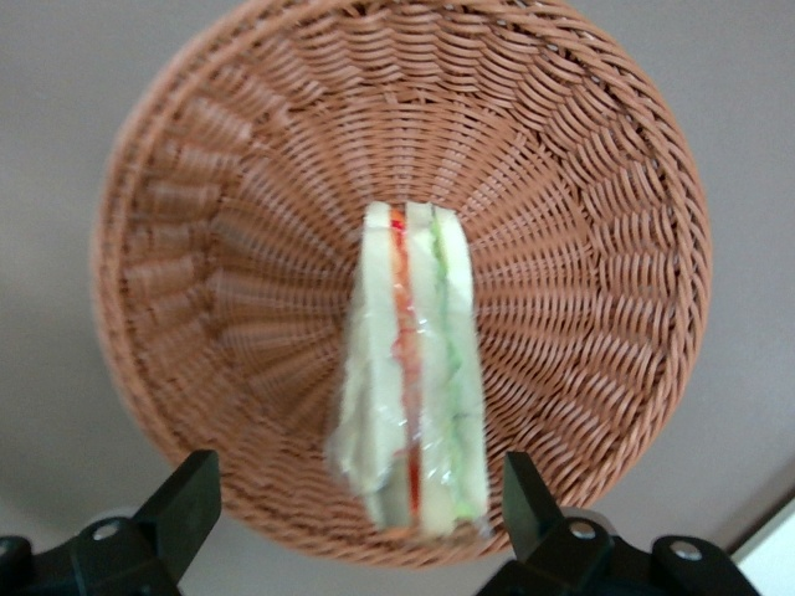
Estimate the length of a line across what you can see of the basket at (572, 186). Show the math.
True size ≈ 29.1 cm
Opposite edges: (95, 284), (711, 284)
Size in the image = 711 − 95 = 616 px
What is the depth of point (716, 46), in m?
0.246
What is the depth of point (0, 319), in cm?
28.9
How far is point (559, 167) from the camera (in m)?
0.256
